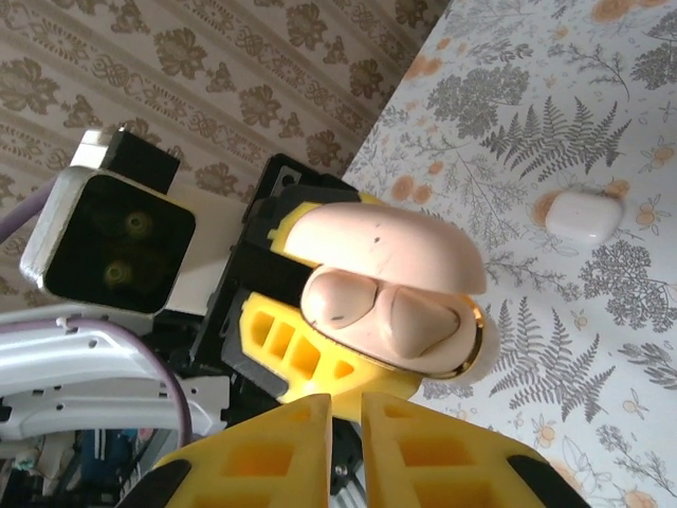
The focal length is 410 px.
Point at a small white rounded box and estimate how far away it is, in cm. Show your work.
Location: (584, 215)
Edge pixels: (577, 242), (590, 191)
Apparent size = √((590 - 577)² + (242 - 191)²) = 53 px
Real size ≈ 4.8 cm
Depth = focal length · real size / apparent size = 410 · 4.8 / 53 = 37.1 cm
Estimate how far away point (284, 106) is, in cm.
67.8
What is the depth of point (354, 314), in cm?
10.2
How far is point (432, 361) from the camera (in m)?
0.095
